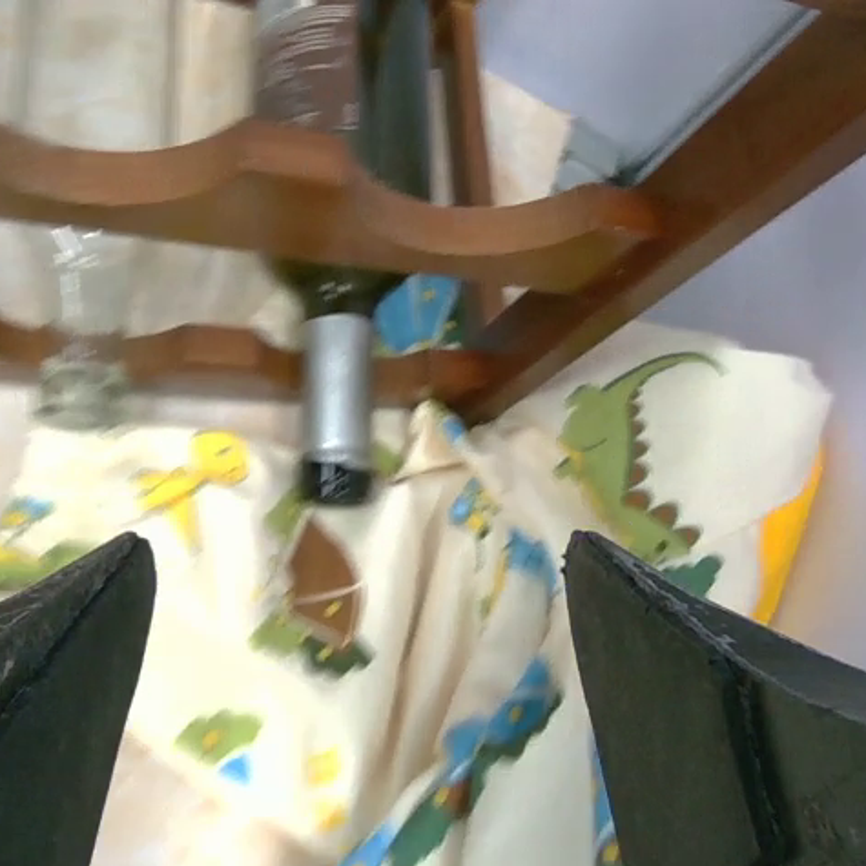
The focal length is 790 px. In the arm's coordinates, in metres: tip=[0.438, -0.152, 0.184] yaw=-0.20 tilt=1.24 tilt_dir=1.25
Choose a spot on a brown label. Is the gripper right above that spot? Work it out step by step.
Brown label: pixel (309, 95)
Where the gripper would land: (235, 628)
Gap right in the image ~ 0.006 m
Gap up in the image ~ 0.188 m
Image right, in the arm's axes = (cos(yaw), sin(yaw)) = (cos(-0.20), sin(-0.20)) = (0.980, -0.199)
Image up, in the arm's axes = (-sin(yaw), cos(yaw)) = (0.199, 0.980)
Move = gap right * image right + gap up * image up = 0.006 * (0.980, -0.199) + 0.188 * (0.199, 0.980) = (0.043, 0.183) m
Target = tip + move = (0.438, -0.152) + (0.043, 0.183) = (0.481, 0.031) m
Distance to move = sqrt(0.043**2 + 0.183**2) = 0.188 m
Lined up (within 0.02 m)? 0.188 >= 0.02, so no
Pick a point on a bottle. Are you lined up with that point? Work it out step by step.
Bottle: pixel (340, 46)
Where the gripper would land: (235, 628)
Gap right in the image ~ 0.016 m
Gap up in the image ~ 0.211 m
Image right, in the arm's axes = (cos(yaw), sin(yaw)) = (cos(-0.20), sin(-0.20)) = (0.980, -0.199)
Image up, in the arm's axes = (-sin(yaw), cos(yaw)) = (0.199, 0.980)
Move = gap right * image right + gap up * image up = 0.016 * (0.980, -0.199) + 0.211 * (0.199, 0.980) = (0.058, 0.204) m
Target = tip + move = (0.438, -0.152) + (0.058, 0.204) = (0.496, 0.052) m
Distance to move = sqrt(0.058**2 + 0.204**2) = 0.212 m
Lined up (within 0.02 m)? 0.212 >= 0.02, so no
